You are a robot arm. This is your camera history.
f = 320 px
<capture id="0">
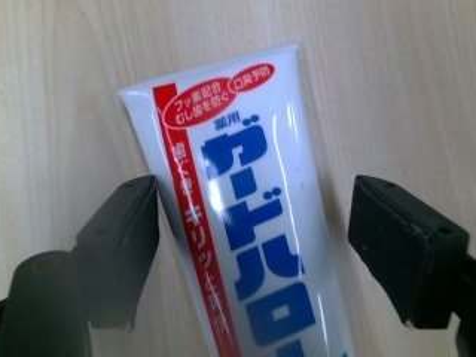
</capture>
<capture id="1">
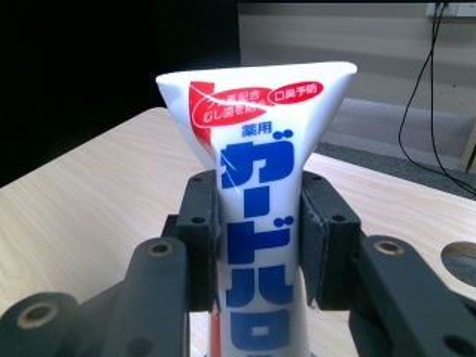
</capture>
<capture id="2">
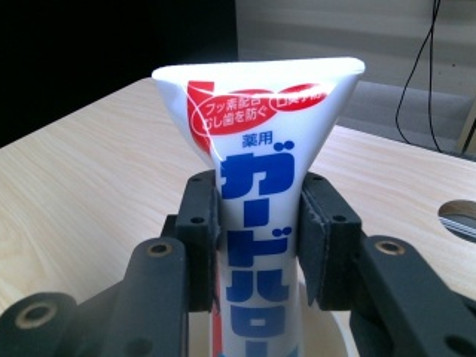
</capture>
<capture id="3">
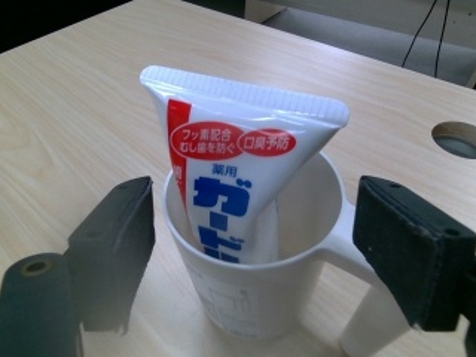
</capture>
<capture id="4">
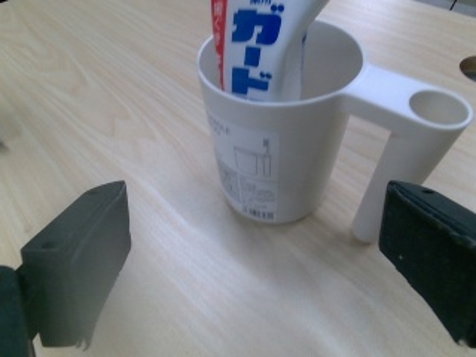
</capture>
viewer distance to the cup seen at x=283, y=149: 14.4cm
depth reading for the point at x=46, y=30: 39.0cm
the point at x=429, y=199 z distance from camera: 8.2cm
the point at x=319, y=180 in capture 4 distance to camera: 17.6cm
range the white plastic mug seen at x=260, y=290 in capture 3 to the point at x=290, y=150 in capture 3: 5.8cm
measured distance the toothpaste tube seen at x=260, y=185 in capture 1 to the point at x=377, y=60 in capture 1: 139.4cm
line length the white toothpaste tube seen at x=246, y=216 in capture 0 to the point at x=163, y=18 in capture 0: 8.3cm
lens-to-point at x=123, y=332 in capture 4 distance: 16.9cm
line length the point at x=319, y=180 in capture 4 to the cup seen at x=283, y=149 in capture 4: 4.2cm
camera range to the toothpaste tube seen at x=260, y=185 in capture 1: 8.8cm
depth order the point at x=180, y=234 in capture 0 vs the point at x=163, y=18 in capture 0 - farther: the point at x=163, y=18 in capture 0
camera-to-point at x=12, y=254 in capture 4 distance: 20.1cm
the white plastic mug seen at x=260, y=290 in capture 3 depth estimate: 12.5cm
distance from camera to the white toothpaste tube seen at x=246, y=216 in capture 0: 9.2cm
